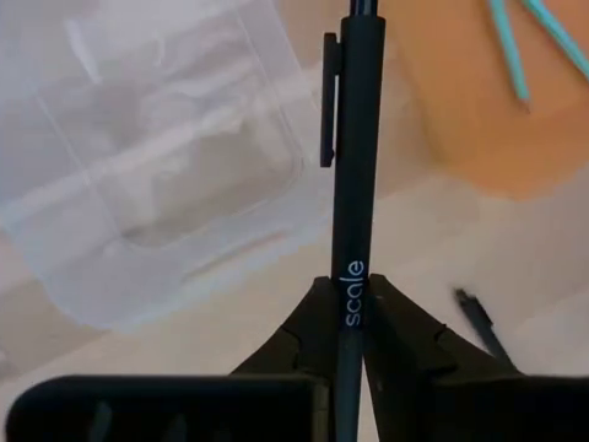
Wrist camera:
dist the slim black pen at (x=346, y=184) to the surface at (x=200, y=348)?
Around 20.6 centimetres, point to point.

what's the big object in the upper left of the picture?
a clear plastic container

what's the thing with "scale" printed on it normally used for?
writing

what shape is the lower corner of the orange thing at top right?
rounded

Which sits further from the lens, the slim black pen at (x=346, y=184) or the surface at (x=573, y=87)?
The farther one is the surface at (x=573, y=87).

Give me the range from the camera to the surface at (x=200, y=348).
26.3 centimetres, roughly.

